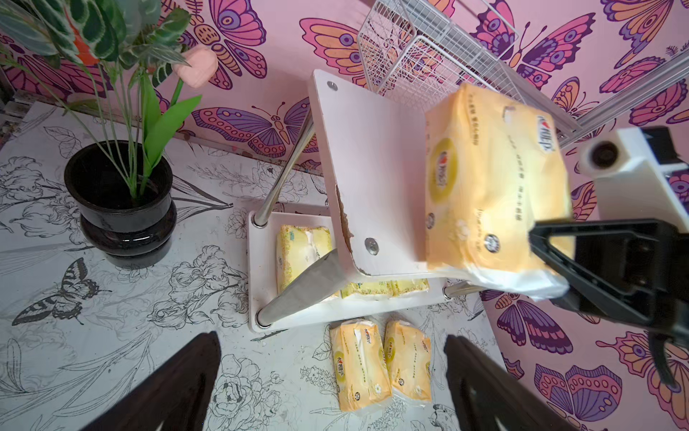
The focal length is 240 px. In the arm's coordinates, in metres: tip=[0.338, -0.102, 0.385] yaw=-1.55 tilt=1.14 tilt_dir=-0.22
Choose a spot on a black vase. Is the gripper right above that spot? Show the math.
Black vase: pixel (127, 226)
Spot straight below the gripper: (215, 381)
Offset right in the image ≈ -0.147 m
Offset up in the image ≈ 0.133 m
Image right, in the arm's axes = (cos(yaw), sin(yaw)) = (cos(-1.55), sin(-1.55)) = (0.021, -1.000)
Image up, in the arm's axes = (-sin(yaw), cos(yaw)) = (1.000, 0.021)
Move = offset right * image right + offset up * image up = -0.147 * (0.021, -1.000) + 0.133 * (1.000, 0.021) = (0.130, 0.150) m
Goal = tip + move = (0.338, -0.102) + (0.130, 0.150) = (0.468, 0.048) m
Length of the move = sqrt(0.130^2 + 0.150^2) = 0.198 m
Lined up (within 0.02 m)? 0.198 >= 0.02, so no
